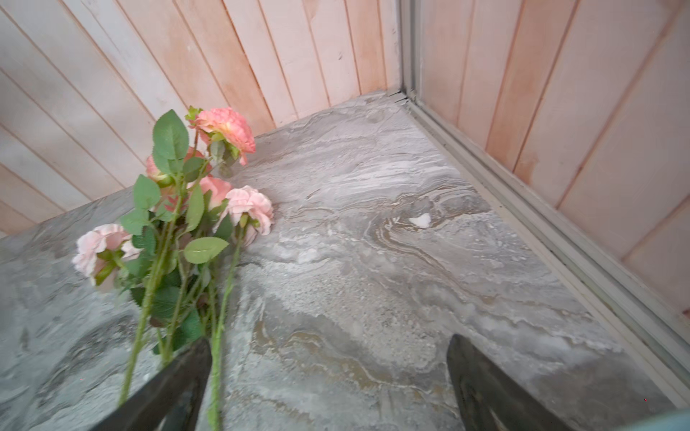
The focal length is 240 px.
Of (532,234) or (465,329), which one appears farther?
(532,234)

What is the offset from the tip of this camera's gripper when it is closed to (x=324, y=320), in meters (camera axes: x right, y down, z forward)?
(-0.007, 0.045, 0.131)

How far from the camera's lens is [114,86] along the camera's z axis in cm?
40.7

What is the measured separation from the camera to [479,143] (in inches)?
13.65

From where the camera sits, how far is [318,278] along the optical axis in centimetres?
25.6

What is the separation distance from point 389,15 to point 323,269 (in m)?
0.409

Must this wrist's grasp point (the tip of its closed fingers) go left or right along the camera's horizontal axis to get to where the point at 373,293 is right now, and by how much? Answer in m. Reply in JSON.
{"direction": "right", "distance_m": 0.039}

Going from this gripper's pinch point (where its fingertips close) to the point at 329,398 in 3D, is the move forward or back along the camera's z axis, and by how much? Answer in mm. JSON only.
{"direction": "forward", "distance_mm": 91}

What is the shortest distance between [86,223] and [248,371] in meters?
0.503

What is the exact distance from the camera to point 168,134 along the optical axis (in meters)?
0.269

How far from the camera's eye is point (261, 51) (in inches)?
16.13

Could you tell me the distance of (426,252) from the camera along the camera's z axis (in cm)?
24.2

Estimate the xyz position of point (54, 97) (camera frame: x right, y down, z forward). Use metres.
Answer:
(-0.463, -0.180, 0.401)

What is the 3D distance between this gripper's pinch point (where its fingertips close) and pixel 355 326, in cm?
13.0

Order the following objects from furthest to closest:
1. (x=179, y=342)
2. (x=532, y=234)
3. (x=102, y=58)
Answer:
(x=102, y=58) → (x=532, y=234) → (x=179, y=342)

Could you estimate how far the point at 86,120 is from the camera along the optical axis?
0.430 meters

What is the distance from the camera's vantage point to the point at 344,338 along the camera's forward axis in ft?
0.693

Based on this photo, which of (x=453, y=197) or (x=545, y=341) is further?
(x=453, y=197)

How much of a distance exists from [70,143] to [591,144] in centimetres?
75.4

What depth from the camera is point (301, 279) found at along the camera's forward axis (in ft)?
0.858

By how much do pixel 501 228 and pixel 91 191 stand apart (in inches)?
28.84

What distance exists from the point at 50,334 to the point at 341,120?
517 mm

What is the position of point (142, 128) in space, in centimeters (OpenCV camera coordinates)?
(-35.6, -14.7, 45.4)

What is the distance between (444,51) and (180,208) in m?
0.414

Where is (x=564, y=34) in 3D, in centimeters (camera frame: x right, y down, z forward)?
(19.5, -13.9, 20.1)

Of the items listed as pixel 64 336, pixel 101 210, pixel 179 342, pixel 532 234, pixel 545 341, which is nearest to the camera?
pixel 545 341

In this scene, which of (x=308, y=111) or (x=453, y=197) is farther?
(x=308, y=111)
